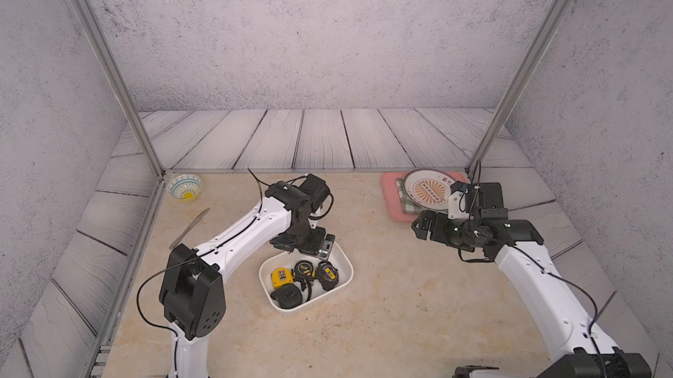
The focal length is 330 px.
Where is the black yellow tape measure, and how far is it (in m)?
(327, 276), 0.918 m
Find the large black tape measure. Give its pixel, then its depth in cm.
(289, 295), 87.9 cm
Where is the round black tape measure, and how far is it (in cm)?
(304, 271), 93.0 cm
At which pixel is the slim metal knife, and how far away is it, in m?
(204, 212), 1.135 m
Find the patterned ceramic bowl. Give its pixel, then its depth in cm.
(183, 187), 116.4 cm
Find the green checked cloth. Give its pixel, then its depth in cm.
(408, 207), 110.6 cm
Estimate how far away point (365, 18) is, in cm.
87.5
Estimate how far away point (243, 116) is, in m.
1.101
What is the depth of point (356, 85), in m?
1.023
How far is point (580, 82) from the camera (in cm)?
79.7
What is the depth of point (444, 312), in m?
0.892
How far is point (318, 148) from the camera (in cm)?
120.6
